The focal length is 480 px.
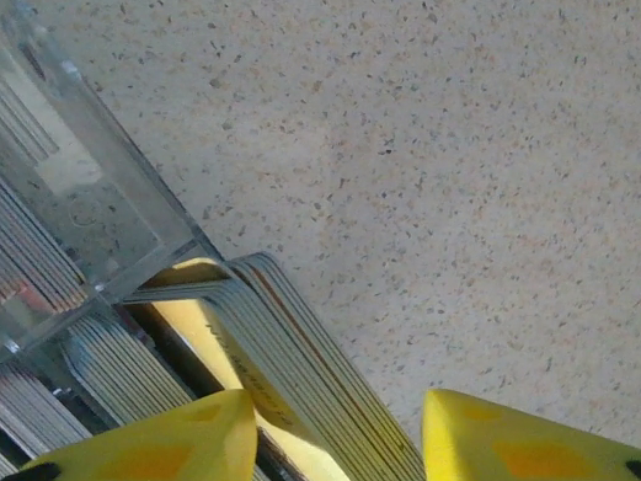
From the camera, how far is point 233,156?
7.78 inches

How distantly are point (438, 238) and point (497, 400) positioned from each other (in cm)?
9.5

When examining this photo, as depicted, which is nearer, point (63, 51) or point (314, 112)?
point (63, 51)

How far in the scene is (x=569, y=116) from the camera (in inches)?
10.31

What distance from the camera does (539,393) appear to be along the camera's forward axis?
264mm

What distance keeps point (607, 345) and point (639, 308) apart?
0.111ft

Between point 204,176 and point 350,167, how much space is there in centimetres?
6.4

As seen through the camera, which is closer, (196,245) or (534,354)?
(196,245)

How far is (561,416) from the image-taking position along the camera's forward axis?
0.889 ft

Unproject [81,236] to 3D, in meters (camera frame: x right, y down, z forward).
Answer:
(-0.088, -0.001, 0.180)

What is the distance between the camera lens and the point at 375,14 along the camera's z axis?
0.712 feet

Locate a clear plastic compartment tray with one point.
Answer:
(71,167)

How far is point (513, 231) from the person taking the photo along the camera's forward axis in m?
0.252

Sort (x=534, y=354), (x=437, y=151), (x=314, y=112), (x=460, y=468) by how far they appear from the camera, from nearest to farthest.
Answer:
1. (x=460, y=468)
2. (x=314, y=112)
3. (x=437, y=151)
4. (x=534, y=354)

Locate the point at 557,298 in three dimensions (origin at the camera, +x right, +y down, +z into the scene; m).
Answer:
(0.133, 0.032, 0.266)

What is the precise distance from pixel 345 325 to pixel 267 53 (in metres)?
0.123

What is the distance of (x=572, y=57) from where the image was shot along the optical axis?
26.1cm

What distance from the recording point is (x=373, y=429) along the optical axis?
88 millimetres
